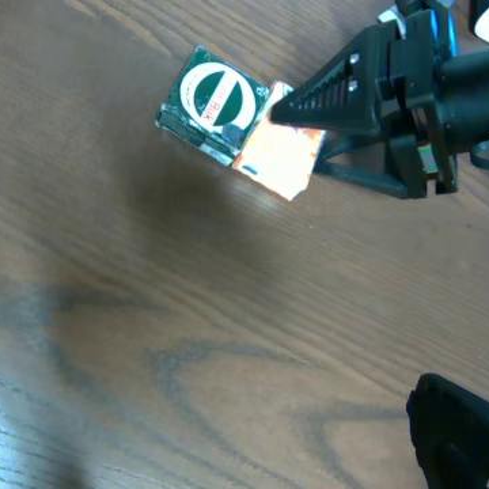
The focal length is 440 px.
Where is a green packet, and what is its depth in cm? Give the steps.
Location: (209, 110)
Edge pixels: (175, 83), (252, 129)
Size in pixels = √((252 - 175)² + (129 - 83)²) = 90 px
Physical size ≈ 6.2 cm
Distance = focal length × physical size / size in pixels = 440 × 6.2 / 90 = 30.3 cm
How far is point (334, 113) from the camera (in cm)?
25.2
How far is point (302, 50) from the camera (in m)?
0.376
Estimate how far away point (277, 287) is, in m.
0.315
